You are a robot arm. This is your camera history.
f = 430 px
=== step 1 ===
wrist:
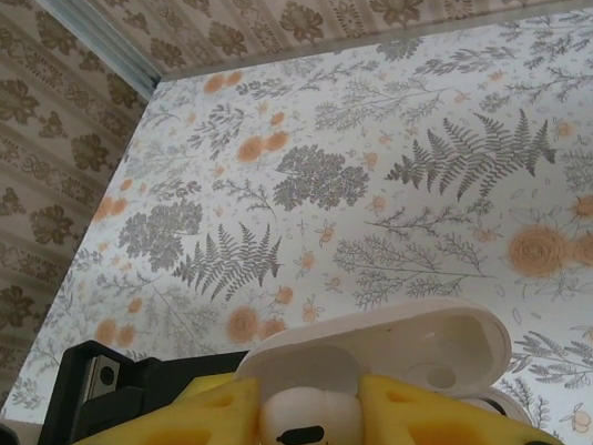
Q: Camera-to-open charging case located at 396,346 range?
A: 8.9 cm
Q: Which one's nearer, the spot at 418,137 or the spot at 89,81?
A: The spot at 418,137
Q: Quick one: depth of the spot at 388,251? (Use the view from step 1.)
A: 41.8 cm
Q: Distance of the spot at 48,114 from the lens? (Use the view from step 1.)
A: 70.1 cm
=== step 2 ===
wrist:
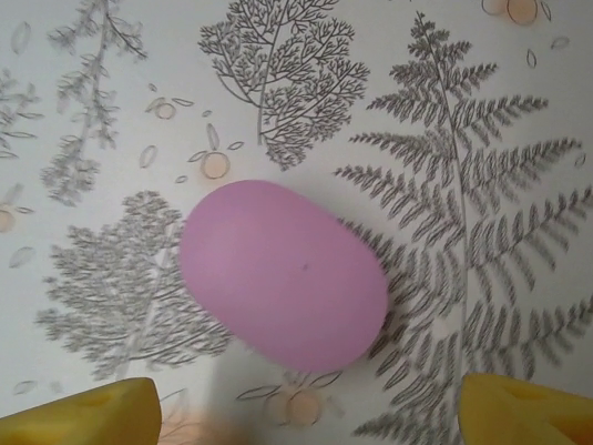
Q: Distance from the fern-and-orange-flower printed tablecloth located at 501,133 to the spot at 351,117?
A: 5.1 cm
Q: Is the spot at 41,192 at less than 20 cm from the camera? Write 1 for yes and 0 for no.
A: 1
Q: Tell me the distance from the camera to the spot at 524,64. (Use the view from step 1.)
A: 43.8 cm
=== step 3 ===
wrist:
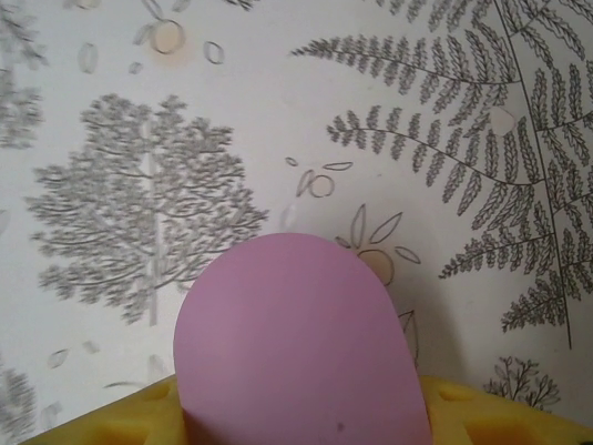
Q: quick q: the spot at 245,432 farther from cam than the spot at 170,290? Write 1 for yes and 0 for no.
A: 0
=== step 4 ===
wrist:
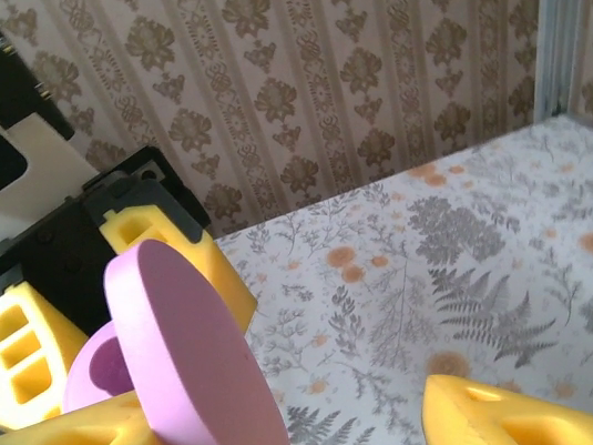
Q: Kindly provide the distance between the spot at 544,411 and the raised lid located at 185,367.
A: 6.1 cm
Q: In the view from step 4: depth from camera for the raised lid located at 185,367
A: 7.3 cm
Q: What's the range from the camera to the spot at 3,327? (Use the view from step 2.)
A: 13.5 cm
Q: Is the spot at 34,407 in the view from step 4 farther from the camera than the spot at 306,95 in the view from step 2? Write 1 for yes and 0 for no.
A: 0
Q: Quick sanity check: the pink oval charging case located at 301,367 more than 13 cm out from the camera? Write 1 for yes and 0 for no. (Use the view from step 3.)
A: 0
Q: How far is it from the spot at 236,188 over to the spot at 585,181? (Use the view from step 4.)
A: 52.3 cm
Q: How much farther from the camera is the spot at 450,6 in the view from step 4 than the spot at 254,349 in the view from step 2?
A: 51.9 cm
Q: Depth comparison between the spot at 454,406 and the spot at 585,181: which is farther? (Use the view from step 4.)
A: The spot at 585,181
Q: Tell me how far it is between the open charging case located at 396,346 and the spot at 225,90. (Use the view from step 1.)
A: 64.2 cm
